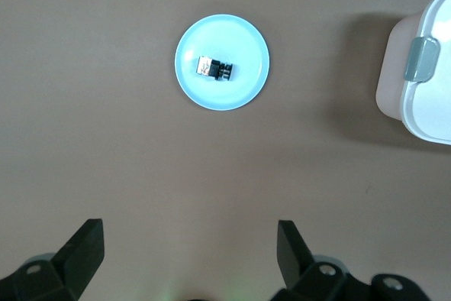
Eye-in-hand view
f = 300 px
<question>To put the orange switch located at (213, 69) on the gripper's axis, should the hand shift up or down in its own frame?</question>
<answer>up</answer>
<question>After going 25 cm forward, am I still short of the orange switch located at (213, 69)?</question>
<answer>yep</answer>
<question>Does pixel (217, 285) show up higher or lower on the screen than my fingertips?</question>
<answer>lower</answer>
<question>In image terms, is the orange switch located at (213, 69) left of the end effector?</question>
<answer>nope</answer>
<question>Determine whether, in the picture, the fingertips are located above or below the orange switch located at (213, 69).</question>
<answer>below</answer>
